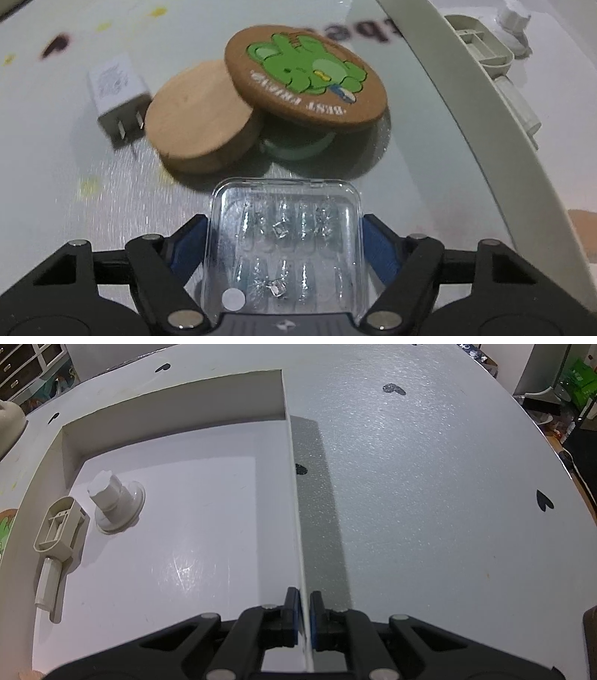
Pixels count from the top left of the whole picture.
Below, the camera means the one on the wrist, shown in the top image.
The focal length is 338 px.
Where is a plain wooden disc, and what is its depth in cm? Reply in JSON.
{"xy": [202, 121], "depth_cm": 16.5}
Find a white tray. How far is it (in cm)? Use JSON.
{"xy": [442, 49], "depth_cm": 19.0}
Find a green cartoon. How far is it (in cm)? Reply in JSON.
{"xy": [306, 80], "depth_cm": 17.4}
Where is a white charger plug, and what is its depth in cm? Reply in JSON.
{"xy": [117, 91], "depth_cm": 17.9}
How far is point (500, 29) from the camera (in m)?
0.232
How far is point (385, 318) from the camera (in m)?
0.061
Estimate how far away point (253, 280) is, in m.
0.135
